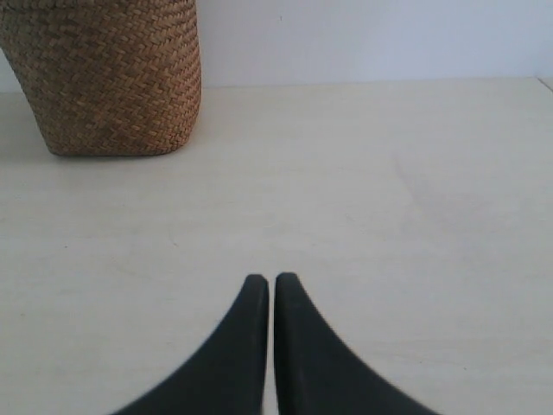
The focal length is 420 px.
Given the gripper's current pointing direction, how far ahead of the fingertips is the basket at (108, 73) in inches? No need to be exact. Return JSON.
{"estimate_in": 14}

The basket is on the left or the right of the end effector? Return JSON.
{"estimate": "left"}

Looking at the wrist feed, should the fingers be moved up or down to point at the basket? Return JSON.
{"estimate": "up"}

